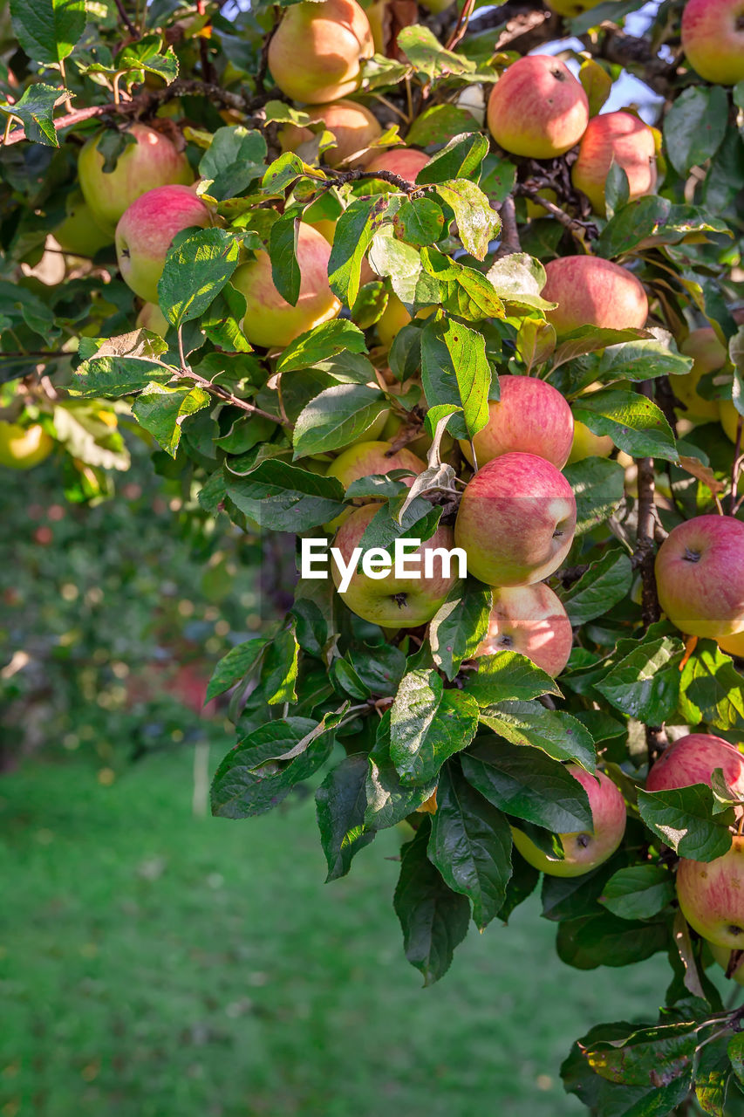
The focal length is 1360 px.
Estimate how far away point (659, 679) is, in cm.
81.8
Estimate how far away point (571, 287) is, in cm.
85.1
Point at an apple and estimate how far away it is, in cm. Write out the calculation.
Position in the image: (515, 519)
Edges: (493, 585), (537, 457)
Size in the image = sqrt((537 - 493)^2 + (585 - 457)^2) = 135 px
Real size ≈ 7.2 cm
Depth = focal length * real size / size in the image = 1360 * 7.2 / 135 = 72.5 cm
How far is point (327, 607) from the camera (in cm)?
82.1
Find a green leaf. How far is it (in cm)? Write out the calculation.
Position in the image: (470, 846)
Edges: (448, 765), (489, 921)
Size in the image = sqrt((489 - 448)^2 + (921 - 765)^2) = 161 px
Real size ≈ 8.9 cm
Depth = focal length * real size / size in the image = 1360 * 8.9 / 161 = 75.2 cm
